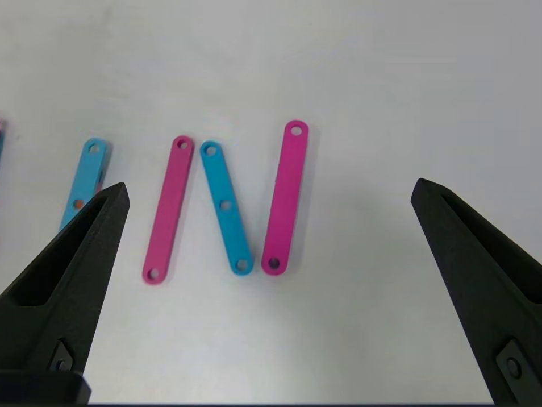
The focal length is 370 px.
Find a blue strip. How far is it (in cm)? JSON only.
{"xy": [212, 157], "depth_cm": 31.5}
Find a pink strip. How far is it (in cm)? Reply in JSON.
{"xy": [182, 148], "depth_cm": 31.8}
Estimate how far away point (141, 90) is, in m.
0.35
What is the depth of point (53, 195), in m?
0.32
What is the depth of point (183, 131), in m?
0.33
